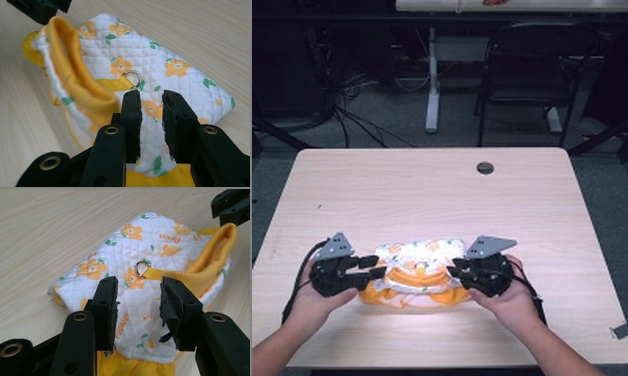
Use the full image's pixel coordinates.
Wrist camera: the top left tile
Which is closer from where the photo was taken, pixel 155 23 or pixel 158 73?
pixel 158 73

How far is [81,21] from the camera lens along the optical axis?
30.3 centimetres

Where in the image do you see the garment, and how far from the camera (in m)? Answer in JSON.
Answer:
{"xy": [155, 66], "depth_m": 0.189}

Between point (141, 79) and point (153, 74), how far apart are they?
15 millimetres

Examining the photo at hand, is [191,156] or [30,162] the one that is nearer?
[191,156]

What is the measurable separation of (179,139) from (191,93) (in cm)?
10.0

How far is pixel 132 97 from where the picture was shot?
9.1 centimetres

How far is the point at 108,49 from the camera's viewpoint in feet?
0.694

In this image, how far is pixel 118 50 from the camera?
0.207 meters

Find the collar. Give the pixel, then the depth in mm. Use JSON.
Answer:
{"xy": [73, 73], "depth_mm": 123}

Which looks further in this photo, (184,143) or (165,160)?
(165,160)

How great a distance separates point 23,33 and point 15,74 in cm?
9.3

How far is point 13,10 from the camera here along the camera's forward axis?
1.088 ft

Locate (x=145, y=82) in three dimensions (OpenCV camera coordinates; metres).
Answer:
(0.023, -0.013, 0.188)

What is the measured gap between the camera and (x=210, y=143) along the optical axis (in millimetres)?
59

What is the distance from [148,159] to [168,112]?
2.51 inches

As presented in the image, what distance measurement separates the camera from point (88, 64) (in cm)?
21.1

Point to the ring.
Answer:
(132, 78)

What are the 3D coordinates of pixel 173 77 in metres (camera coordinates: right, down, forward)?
(0.052, -0.017, 0.177)

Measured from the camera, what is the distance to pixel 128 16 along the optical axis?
30.6 centimetres
